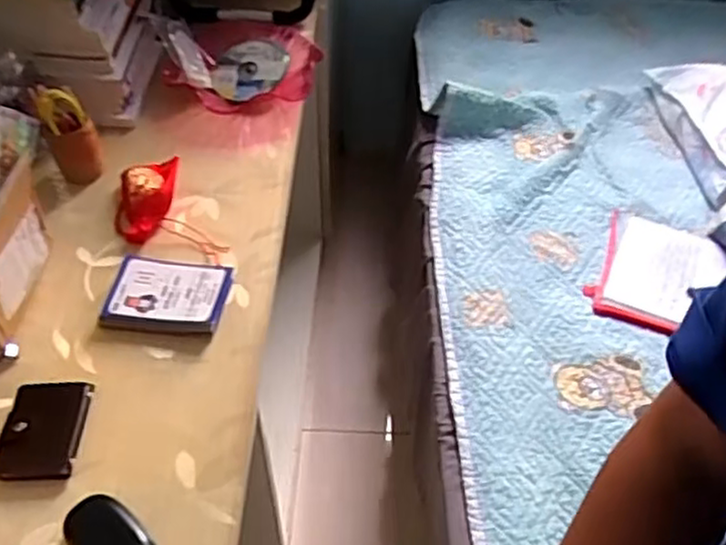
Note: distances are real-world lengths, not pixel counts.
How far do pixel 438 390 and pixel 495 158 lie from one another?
1.660 feet

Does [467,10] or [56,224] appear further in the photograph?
[467,10]

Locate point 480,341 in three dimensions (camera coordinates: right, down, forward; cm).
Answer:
(17.4, 10.2, 106.5)

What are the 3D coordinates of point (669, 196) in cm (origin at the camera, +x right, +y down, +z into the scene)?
(54.9, -13.6, 127.8)

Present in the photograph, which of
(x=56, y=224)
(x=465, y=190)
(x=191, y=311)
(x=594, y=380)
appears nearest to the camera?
(x=191, y=311)

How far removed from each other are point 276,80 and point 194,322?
454 mm

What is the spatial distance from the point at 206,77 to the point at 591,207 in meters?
0.679

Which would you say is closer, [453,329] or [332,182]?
[453,329]

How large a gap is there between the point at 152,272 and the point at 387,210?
1.062 metres

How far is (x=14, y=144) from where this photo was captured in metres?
0.800

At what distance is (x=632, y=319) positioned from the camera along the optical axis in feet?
3.597

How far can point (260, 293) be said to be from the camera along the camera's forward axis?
85.5 centimetres

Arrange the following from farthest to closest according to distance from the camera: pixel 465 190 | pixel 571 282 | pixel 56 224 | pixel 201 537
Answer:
1. pixel 465 190
2. pixel 571 282
3. pixel 56 224
4. pixel 201 537

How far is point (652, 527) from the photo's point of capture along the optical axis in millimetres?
418

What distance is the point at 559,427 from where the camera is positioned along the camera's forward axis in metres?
0.974

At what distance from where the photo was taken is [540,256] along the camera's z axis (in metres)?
1.177

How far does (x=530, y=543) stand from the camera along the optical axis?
2.855 ft

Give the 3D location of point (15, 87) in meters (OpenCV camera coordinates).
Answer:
(-0.450, -0.239, 0.946)

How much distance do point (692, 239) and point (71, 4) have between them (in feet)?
3.323

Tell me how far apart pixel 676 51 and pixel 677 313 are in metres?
0.775

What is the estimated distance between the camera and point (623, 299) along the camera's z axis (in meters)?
1.117

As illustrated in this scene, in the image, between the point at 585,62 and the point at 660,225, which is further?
the point at 585,62

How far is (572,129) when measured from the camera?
1.375 meters
